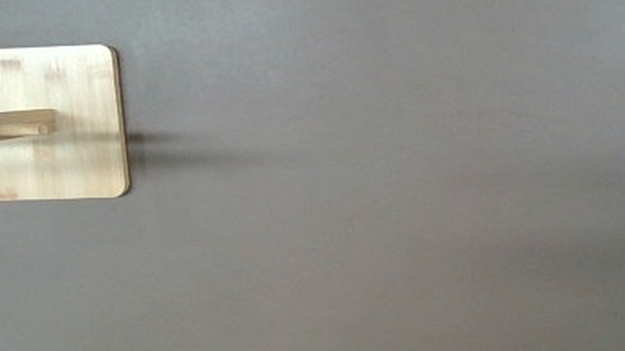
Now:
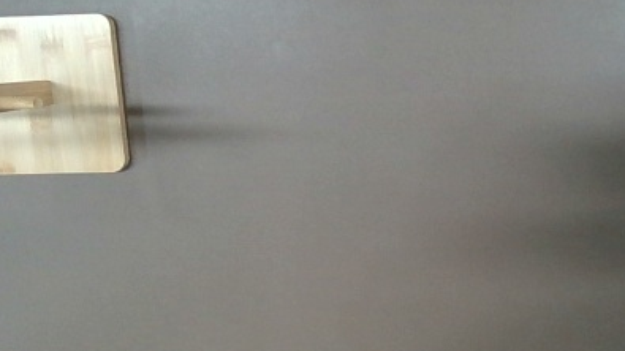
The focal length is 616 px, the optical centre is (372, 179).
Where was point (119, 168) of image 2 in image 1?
[119, 193]
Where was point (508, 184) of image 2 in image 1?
[498, 205]
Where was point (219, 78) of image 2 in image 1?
[216, 105]
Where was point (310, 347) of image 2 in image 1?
out of view
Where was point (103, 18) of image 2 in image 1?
[105, 48]
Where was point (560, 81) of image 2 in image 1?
[546, 105]
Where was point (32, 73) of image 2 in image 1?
[36, 102]
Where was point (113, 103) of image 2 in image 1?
[114, 130]
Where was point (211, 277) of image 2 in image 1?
[208, 300]
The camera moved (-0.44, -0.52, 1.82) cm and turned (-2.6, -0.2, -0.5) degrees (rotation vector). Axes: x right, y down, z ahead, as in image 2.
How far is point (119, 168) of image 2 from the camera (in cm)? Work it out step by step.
Match in image 1: (119, 193)
Lens distortion: small
Without the rotation = (119, 193) rotated by (2.6, 0.2, 0.5) degrees = (121, 163)
Parallax in y = 163 - 168 = -5 px, too small to triangulate
Depth ≈ 63.4 cm
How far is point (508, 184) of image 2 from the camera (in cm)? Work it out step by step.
Match in image 1: (498, 205)
Lens distortion: small
Without the rotation = (498, 205) rotated by (2.6, 0.2, 0.5) degrees = (500, 178)
Parallax in x = 500 - 508 = -8 px, too small to triangulate
Depth ≈ 63.6 cm
